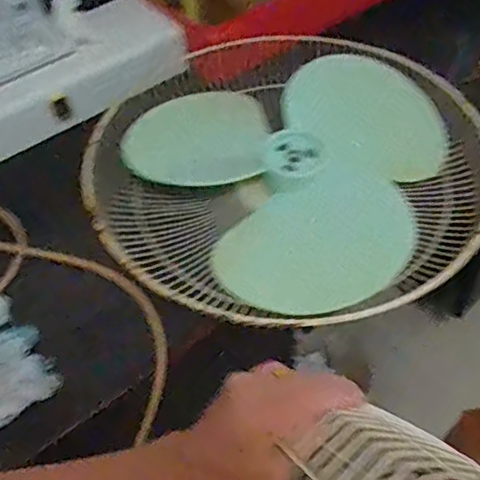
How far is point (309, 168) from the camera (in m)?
0.64
